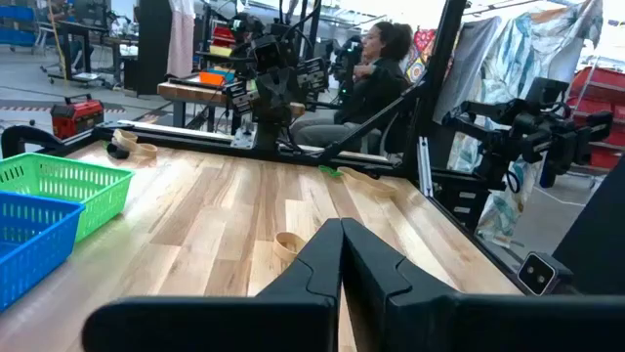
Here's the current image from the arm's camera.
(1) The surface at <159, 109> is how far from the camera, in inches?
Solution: Its depth is about 186.3 in.
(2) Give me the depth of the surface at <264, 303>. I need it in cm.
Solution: About 3.5 cm.
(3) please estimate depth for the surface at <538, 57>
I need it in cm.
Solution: About 237.5 cm from the camera.
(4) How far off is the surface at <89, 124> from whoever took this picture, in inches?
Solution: It's 117.2 in away.
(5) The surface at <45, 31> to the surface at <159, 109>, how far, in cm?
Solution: It's about 208.5 cm.
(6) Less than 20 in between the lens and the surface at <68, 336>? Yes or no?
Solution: yes
